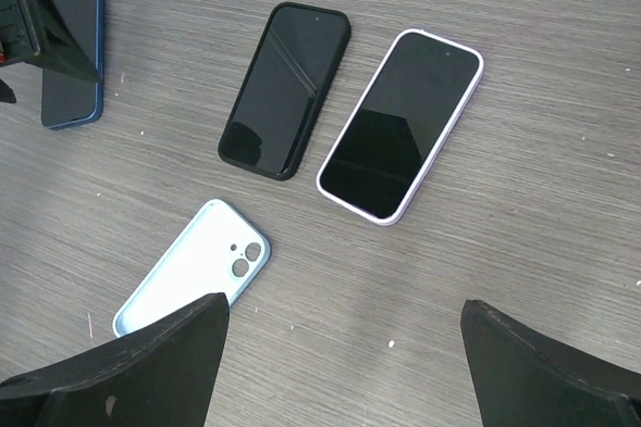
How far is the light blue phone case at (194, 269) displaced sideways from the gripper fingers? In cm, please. left: 13.3 centimeters
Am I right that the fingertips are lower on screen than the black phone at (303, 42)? yes
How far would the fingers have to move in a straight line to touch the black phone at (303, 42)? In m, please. 0.293 meters
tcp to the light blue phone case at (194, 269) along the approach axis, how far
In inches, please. 5.8 inches
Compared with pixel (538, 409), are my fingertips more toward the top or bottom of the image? top
